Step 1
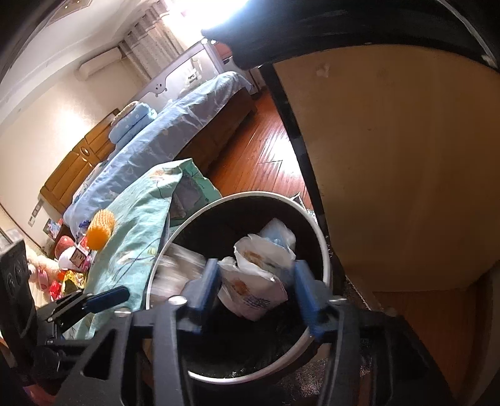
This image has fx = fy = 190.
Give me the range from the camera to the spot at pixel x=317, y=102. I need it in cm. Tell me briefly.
I'd say 13.4 cm.
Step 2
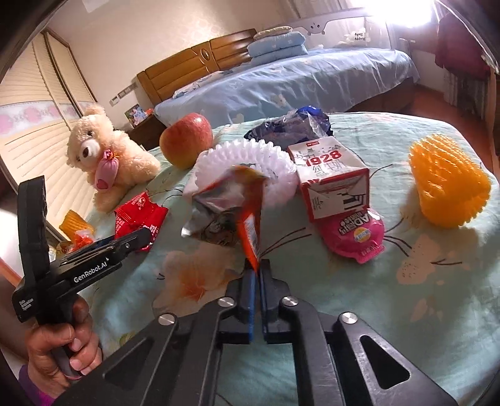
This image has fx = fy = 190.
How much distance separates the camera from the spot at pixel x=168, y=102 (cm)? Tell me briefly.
145.1 cm or so.
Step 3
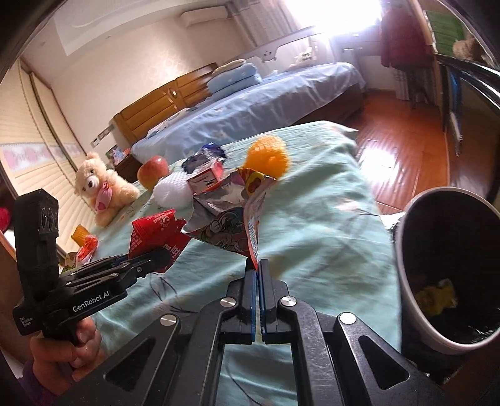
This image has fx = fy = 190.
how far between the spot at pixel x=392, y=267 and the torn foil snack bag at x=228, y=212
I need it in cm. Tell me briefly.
Around 14.2 cm, point to point.
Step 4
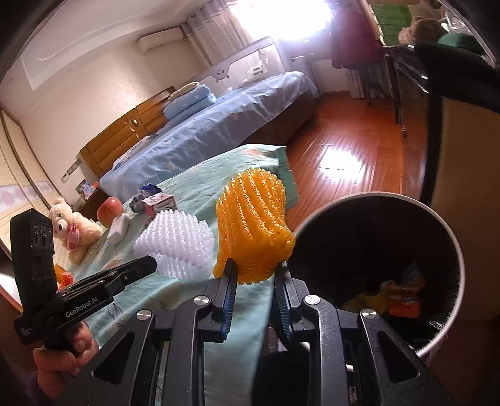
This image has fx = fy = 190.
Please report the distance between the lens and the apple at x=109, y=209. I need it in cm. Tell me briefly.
Depth: 43.3 cm.
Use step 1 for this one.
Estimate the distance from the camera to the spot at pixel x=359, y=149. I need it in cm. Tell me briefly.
15.4 cm from the camera.
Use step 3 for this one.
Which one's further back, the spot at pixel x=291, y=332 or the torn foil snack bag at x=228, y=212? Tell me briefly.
Looks like the torn foil snack bag at x=228, y=212.
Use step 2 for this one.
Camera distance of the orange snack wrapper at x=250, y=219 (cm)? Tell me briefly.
10.7 cm or so.
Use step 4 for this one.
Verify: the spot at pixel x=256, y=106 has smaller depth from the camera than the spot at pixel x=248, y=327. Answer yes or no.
no
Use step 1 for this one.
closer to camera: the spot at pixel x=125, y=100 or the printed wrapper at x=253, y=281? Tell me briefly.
Closer: the printed wrapper at x=253, y=281
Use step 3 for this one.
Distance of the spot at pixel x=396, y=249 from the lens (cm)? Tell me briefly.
I'd say 14.3 cm.
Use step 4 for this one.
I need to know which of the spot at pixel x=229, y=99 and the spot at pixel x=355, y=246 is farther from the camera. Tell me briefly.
The spot at pixel x=229, y=99 is the more distant one.
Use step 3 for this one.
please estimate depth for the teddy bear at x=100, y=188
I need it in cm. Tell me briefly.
Roughly 42.5 cm from the viewpoint.
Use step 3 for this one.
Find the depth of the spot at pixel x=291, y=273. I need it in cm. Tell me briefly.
About 15.3 cm from the camera.
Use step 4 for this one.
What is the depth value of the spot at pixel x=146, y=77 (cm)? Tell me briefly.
210.5 cm from the camera.
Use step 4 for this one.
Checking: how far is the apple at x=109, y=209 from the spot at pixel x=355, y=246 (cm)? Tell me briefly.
Just about 58.9 cm.
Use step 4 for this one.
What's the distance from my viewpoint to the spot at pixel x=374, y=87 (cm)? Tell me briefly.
I'd say 152.2 cm.
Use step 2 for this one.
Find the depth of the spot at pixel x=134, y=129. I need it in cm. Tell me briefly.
Somewhere near 165.0 cm.
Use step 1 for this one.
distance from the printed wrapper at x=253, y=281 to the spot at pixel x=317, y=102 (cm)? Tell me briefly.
Approximately 14.5 cm.
